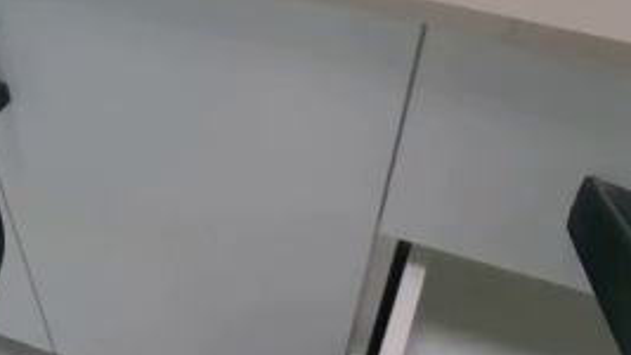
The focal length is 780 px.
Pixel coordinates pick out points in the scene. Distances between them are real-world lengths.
What's the spatial distance between the spot at [315, 315] and the spot at [334, 88]?
=> 28.5 centimetres
What's the distance to the spot at [315, 315] from the camera position?
=> 76.6 centimetres
At what distance from the camera does the spot at [334, 88] appear?
=> 56.3 centimetres
So how far is the spot at [504, 65] from the spot at [388, 190]?
=> 15.0 centimetres
Give me the depth of the spot at [504, 65].
=> 51.0 centimetres
